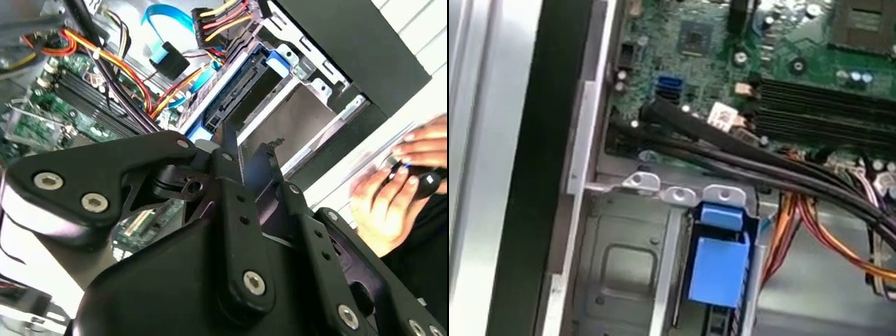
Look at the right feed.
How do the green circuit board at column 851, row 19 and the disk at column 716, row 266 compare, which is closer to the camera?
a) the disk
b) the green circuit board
a
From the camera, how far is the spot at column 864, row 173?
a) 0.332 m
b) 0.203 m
a
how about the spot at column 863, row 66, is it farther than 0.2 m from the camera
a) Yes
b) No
a
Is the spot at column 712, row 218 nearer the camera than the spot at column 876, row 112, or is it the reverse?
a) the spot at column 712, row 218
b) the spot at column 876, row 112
a
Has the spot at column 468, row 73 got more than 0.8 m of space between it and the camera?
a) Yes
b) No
b
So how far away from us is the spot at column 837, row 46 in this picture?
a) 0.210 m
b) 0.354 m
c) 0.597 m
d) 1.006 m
b
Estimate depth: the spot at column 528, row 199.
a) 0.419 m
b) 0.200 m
b
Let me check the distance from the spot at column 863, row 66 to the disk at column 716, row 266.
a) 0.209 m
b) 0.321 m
a
